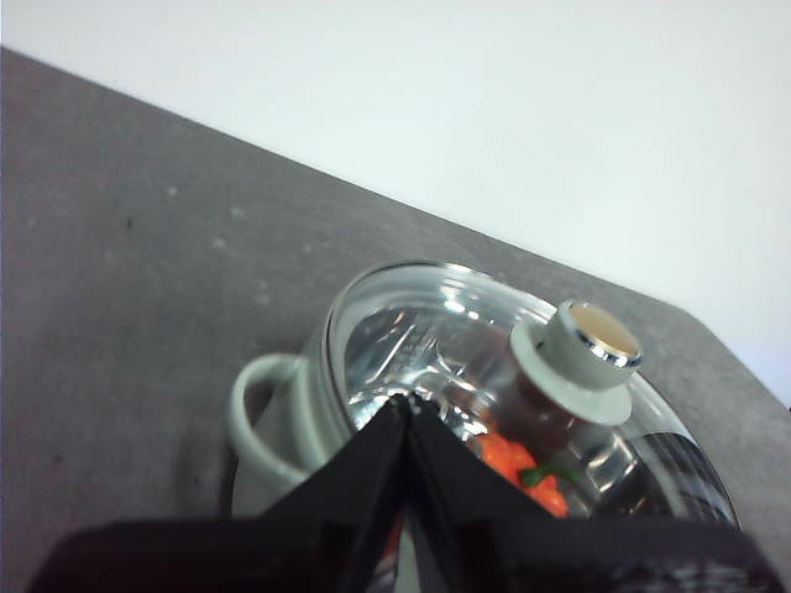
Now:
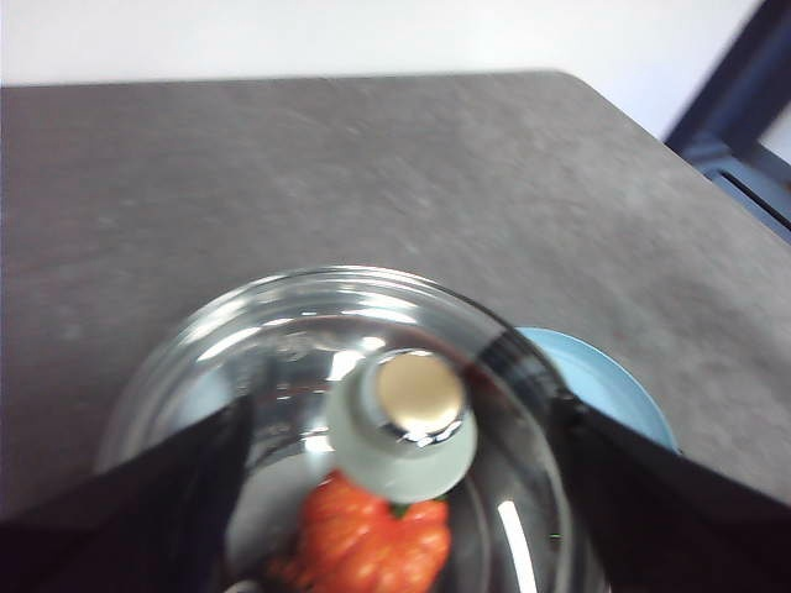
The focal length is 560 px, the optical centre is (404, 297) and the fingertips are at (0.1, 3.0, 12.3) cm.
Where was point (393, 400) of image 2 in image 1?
[584, 323]
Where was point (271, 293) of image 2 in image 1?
[457, 277]
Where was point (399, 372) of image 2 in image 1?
[588, 314]
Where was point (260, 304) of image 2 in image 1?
[449, 280]
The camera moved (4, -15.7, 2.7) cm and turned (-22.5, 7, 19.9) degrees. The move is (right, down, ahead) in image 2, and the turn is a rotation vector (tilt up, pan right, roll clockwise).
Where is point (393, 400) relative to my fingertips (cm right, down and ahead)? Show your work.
Match in image 1: (584, 323)
Lens distortion: small
Without the rotation = (584, 323) rotated by (22.5, -7, -19.9) degrees = (481, 46)
Parallax in y = 46 - 400 = -354 px
Pixels from centre = 46 - 297 = -251 px
Depth = (focal length · move down - pixels from centre · move ahead) / parallax = (560 · (-15.7) - (-251) · 2.7) / (-354) = (-8792 - (-677.7)) / (-354) = -8114.3 / (-354) = 22.9 cm
Right of the camera = (x - centre x) · depth / focal length = (393 - 404) · 22.9 / 560 = -0.4 cm
Down from the camera = (y - centre y) · depth / focal length = (400 - 297) · 22.9 / 560 = 4.2 cm
From the fingertips = (right, down, depth) - fingertips = (-0.4, 4.2, 22.9) - (0.1, 3.0, 12.3) = (-0.5, 1.2, 10.6) cm
Between the fingers? no
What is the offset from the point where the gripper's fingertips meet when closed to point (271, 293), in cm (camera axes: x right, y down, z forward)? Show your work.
Match in image 1: (457, 277)
Lens distortion: small
Without the rotation = (457, 277) rotated by (22.5, -7, -19.9) degrees = (339, 39)
Parallax in y = 39 - 293 = -254 px
Pixels from centre = 39 - 297 = -258 px
Depth = (focal length · move down - pixels from centre · move ahead) / parallax = (560 · (-15.7) - (-258) · 2.7) / (-254) = (-8792 - (-696.6)) / (-254) = -8095.4 / (-254) = 31.9 cm
Right of the camera = (x - centre x) · depth / focal length = (271 - 404) · 31.9 / 560 = -7.6 cm
Down from the camera = (y - centre y) · depth / focal length = (293 - 297) · 31.9 / 560 = -0.2 cm
From the fingertips = (right, down, depth) - fingertips = (-7.6, -0.2, 31.9) - (0.1, 3.0, 12.3) = (-7.7, -3.2, 19.6) cm
Between the fingers? no
